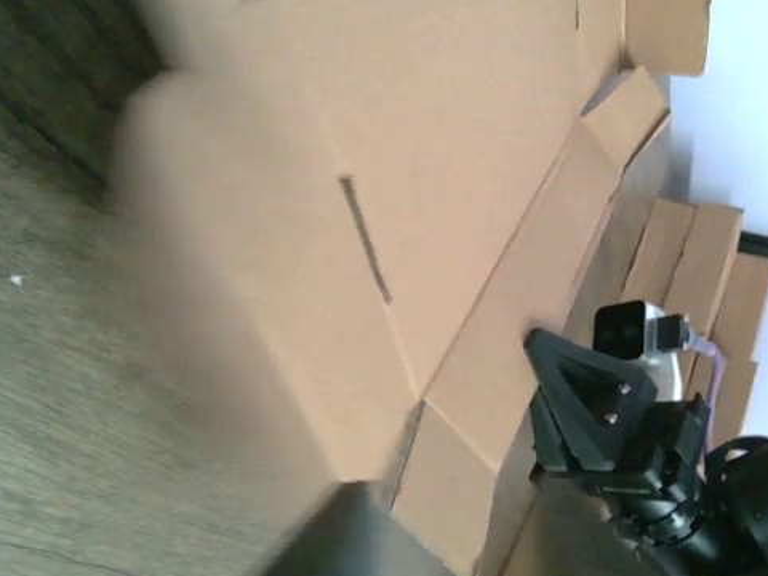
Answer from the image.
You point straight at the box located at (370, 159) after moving 32 mm to the left and 16 mm up.
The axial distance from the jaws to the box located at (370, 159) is 162 mm.
